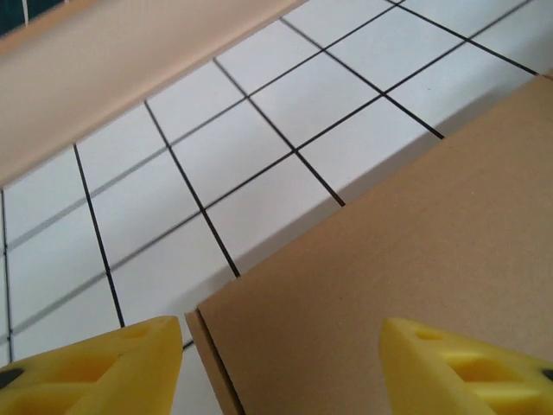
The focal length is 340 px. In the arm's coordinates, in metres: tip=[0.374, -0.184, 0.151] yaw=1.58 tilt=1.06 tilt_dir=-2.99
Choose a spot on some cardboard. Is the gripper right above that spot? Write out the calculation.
Cardboard: at (446, 246)
Where the gripper would land: (324, 377)
Gap right in the picture ≈ 0.072 m
Gap up in the picture ≈ 0.061 m
Picture right, in the arm's axes = (cos(yaw), sin(yaw)) = (cos(1.58), sin(1.58)) = (-0.009, 1.000)
Picture up, in the arm's axes = (-sin(yaw), cos(yaw)) = (-1.000, -0.009)
Move = gap right × picture right + gap up × picture up = 0.072 × (-0.009, 1.000) + 0.061 × (-1.000, -0.009) = (-0.062, 0.071) m
New position = tip + move = (0.374, -0.184) + (-0.062, 0.071) = (0.312, -0.113) m
Length of the move = √((-0.062)² + 0.071²) = 0.094 m
Lined up (within 0.02 m)? 0.094 ≥ 0.02, so no
